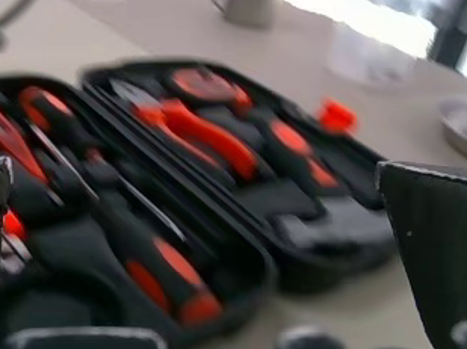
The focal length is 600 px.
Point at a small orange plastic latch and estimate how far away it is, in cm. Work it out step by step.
Position in the image: (336, 118)
Endpoints: (321, 111), (355, 128)
Apparent size = sqrt((355 - 321)^2 + (128 - 111)^2) = 38 px
Actual size ≈ 2.8 cm
Distance = focal length * actual size / apparent size = 600 * 2.8 / 38 = 44.2 cm
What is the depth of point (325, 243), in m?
0.313
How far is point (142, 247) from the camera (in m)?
0.275
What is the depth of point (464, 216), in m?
0.079
